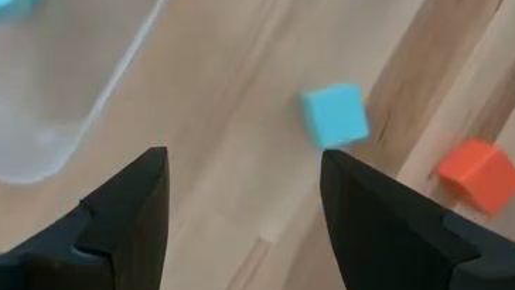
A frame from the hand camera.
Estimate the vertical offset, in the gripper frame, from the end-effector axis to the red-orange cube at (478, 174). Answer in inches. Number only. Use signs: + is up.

-3.0

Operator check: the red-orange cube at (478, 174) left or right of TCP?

right

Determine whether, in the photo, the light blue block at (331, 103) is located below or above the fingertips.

above

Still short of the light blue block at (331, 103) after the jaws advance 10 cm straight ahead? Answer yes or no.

yes

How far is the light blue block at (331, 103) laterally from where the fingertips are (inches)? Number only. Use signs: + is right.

2.1

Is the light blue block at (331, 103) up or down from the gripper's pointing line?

down

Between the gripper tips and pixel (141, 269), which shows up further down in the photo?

pixel (141, 269)

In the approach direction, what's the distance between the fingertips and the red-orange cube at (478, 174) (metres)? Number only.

0.131

